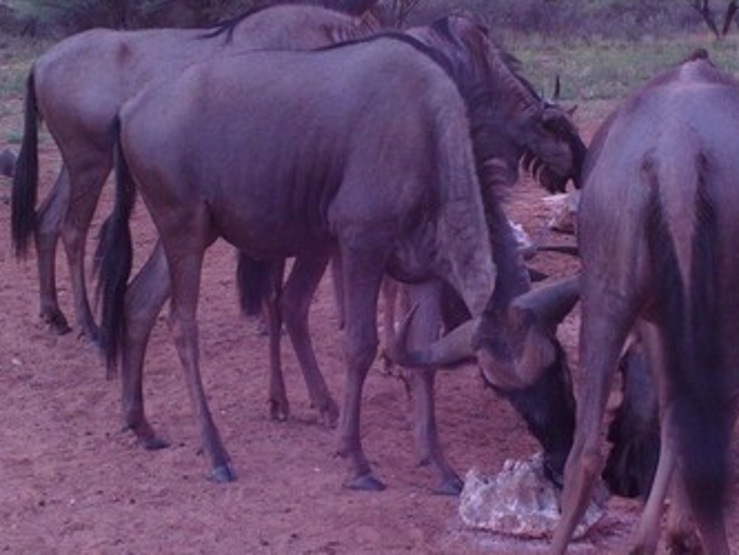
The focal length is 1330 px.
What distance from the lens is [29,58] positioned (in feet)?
105

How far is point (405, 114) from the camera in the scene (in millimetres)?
5164

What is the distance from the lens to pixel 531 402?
4.87 meters

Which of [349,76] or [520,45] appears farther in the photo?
[520,45]

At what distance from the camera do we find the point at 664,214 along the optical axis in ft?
11.6

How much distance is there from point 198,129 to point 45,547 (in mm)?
1807

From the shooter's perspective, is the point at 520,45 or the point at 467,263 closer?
the point at 467,263

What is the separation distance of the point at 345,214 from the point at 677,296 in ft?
6.40

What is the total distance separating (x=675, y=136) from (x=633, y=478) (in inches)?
68.1

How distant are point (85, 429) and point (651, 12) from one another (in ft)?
129

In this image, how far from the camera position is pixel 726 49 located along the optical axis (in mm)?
30682

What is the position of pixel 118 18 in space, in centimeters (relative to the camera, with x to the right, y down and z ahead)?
(-682, -704, 3666)

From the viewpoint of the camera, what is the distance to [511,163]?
5.68 metres

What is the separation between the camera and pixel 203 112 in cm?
552

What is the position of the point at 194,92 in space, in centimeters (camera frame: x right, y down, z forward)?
(-73, -77, 558)

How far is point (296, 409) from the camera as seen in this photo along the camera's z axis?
637cm

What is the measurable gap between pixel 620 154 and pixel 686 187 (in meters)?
0.28

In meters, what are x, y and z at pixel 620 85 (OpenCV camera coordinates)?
(3.94, -3.02, 20.73)

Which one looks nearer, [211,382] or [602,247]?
[602,247]

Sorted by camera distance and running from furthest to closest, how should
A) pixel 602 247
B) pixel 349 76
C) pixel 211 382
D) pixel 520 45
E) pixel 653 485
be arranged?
pixel 520 45
pixel 211 382
pixel 349 76
pixel 653 485
pixel 602 247

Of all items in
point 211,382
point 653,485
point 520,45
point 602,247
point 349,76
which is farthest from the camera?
point 520,45

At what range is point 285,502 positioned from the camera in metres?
5.10

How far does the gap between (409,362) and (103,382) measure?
2464mm
